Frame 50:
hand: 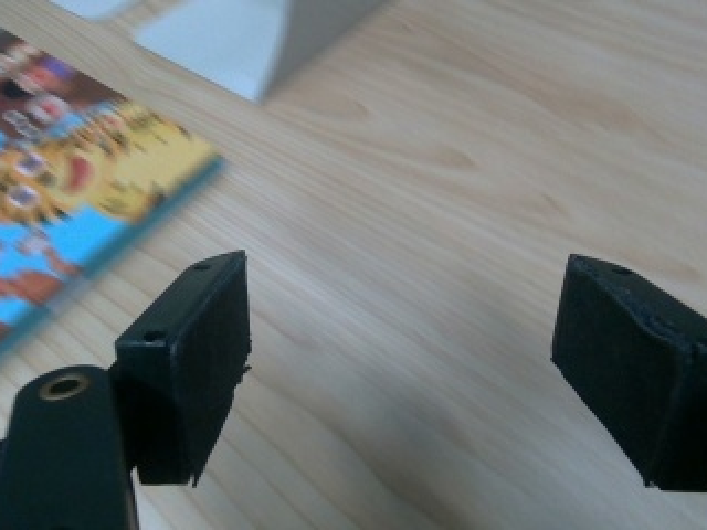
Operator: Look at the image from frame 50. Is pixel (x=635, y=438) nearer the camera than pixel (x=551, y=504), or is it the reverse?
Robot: pixel (x=635, y=438)
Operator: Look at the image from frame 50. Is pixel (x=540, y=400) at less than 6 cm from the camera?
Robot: no
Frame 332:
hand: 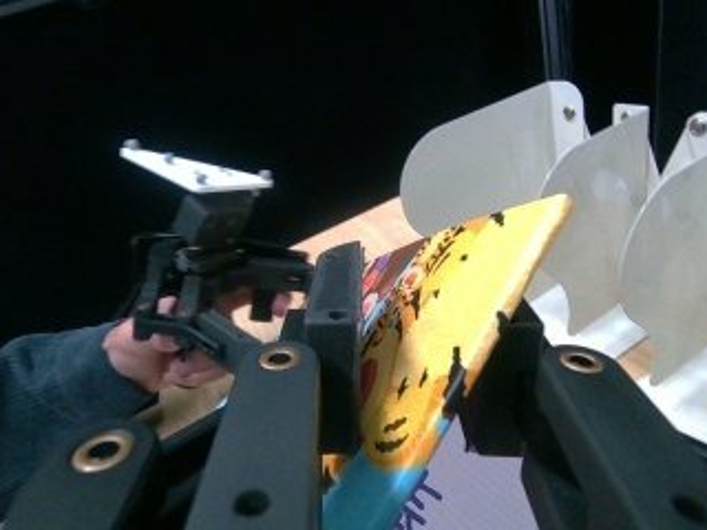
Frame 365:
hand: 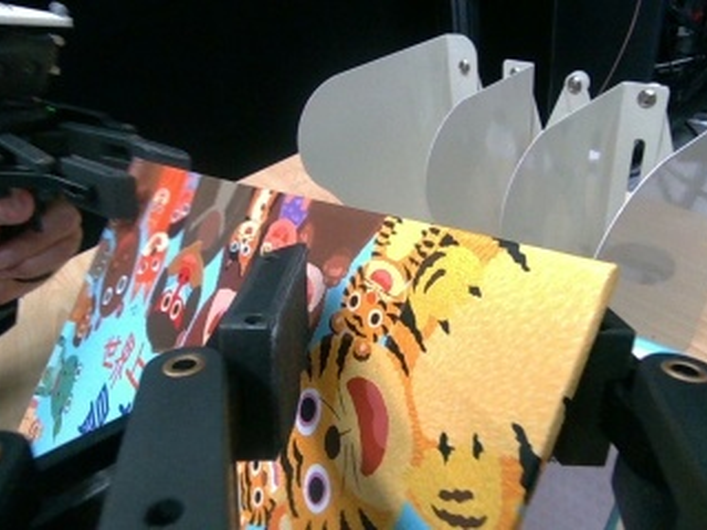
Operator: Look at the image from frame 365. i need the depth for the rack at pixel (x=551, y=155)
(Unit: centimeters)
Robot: 24.6
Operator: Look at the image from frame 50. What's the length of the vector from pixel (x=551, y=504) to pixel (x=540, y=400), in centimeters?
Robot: 2.7
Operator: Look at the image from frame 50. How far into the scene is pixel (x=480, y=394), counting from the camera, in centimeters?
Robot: 13.7
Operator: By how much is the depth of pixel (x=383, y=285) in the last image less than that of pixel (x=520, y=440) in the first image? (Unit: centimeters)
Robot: 3.7
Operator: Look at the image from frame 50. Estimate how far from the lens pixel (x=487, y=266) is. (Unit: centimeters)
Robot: 16.1
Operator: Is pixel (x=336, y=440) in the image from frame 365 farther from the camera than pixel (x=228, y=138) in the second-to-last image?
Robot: no
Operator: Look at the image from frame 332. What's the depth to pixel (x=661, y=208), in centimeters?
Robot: 22.5
